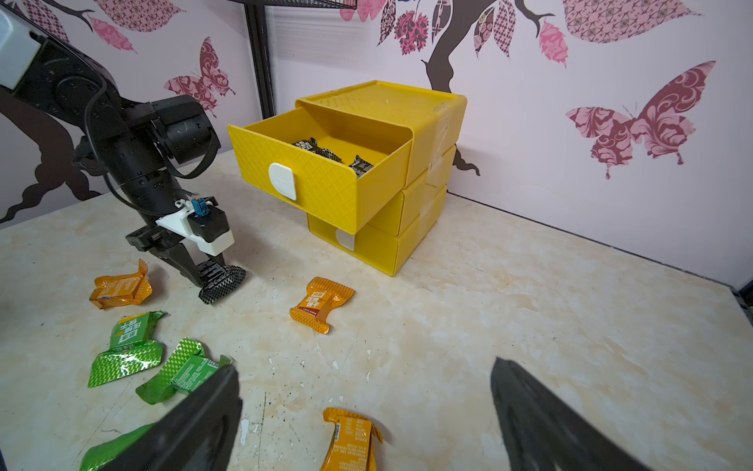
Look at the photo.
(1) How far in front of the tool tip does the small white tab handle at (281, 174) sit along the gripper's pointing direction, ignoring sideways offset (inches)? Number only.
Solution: 8.0
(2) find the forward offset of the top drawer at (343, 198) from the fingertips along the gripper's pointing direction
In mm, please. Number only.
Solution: 171
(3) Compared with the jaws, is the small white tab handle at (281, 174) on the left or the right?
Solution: left
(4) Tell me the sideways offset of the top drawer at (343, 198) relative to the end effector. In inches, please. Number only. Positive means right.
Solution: -1.0
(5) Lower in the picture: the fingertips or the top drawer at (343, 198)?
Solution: the fingertips
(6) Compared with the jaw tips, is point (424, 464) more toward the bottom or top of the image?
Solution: bottom
